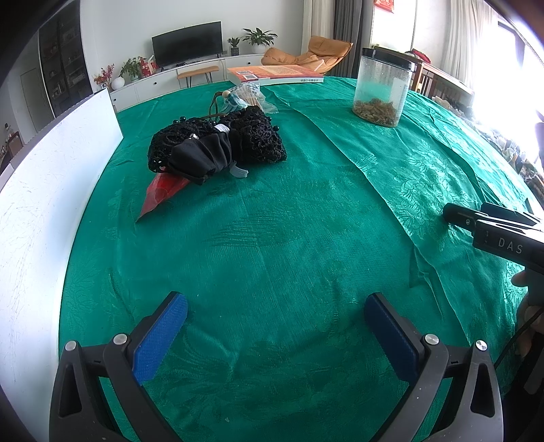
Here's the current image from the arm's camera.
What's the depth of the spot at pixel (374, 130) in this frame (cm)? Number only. 24.6
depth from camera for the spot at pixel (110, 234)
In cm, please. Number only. 13.7
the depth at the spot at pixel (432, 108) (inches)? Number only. 16.3
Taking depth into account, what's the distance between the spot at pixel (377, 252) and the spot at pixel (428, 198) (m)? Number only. 0.102
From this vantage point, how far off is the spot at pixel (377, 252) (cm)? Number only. 13.0
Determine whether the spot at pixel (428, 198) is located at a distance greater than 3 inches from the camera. Yes.
